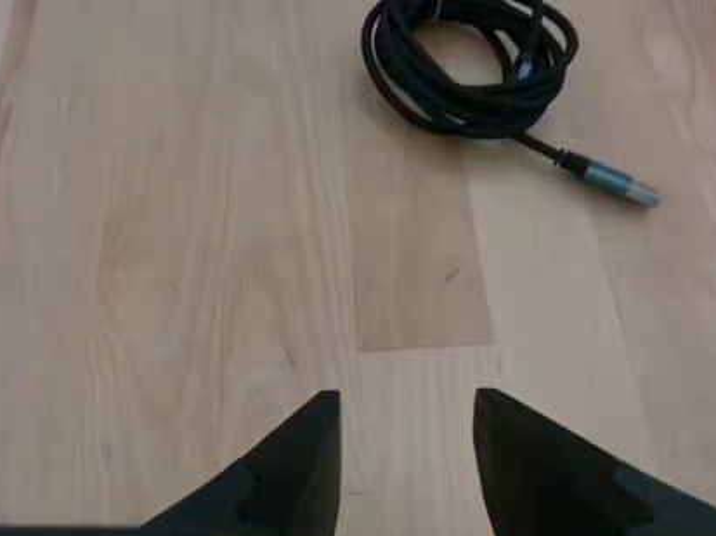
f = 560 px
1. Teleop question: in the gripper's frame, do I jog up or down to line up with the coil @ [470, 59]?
It's up.
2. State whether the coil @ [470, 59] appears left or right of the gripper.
It's right for the coil @ [470, 59].
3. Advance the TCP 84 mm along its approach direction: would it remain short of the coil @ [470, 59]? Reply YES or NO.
YES
